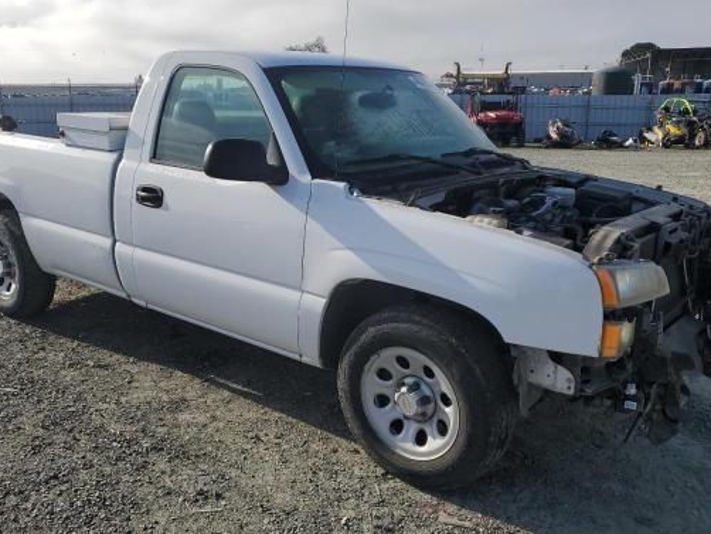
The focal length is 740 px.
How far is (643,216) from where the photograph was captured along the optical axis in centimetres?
365

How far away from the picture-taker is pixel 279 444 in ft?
12.5

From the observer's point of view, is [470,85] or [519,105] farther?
[470,85]

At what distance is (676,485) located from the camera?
3.60m

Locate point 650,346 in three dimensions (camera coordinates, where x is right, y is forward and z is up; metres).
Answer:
(1.27, 3.26, -0.34)

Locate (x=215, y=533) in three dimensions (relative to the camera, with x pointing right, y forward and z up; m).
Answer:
(-0.58, 3.05, -1.10)

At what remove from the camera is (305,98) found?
3897 mm

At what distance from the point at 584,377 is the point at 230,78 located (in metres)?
2.37

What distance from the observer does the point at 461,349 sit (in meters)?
3.15

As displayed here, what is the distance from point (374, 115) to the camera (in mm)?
4150

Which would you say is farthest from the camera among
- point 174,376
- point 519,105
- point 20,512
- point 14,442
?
point 519,105

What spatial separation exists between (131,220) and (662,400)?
298cm

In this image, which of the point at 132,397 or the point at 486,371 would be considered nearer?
the point at 486,371

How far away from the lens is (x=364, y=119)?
4069 millimetres

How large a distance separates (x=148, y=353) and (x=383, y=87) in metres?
2.34

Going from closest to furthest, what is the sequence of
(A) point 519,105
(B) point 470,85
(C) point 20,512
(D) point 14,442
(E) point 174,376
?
(C) point 20,512 < (D) point 14,442 < (E) point 174,376 < (A) point 519,105 < (B) point 470,85

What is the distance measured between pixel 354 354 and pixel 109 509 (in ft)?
4.19

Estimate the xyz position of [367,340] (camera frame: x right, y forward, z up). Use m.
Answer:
(0.05, 3.43, -0.34)

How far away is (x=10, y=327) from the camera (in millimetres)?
5357

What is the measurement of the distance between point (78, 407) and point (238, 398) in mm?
902

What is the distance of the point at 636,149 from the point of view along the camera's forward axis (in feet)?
82.8

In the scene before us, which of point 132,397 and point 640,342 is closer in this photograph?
point 640,342

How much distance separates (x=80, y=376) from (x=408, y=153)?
244cm
